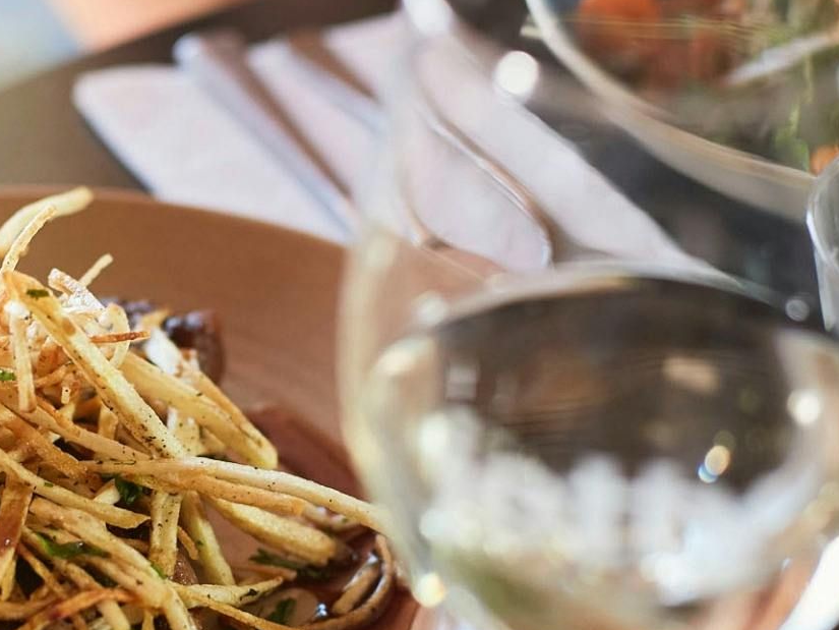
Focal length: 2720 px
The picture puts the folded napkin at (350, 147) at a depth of 797 millimetres.
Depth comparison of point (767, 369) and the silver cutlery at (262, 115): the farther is the silver cutlery at (262, 115).
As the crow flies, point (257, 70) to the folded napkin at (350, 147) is 53 millimetres.
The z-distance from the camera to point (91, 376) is 596 millimetres.
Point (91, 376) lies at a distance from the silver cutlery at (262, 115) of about 222 millimetres.
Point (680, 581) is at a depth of 449 millimetres.
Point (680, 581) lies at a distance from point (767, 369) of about 44 millimetres.
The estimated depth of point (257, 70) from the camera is 834 millimetres.
